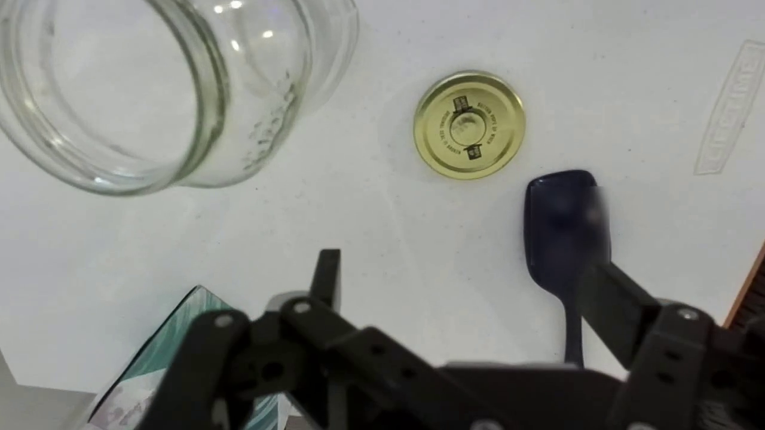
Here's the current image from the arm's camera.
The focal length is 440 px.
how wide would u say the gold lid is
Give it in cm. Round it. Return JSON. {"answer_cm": 7}
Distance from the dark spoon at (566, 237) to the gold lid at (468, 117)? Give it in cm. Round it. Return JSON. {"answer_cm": 10}
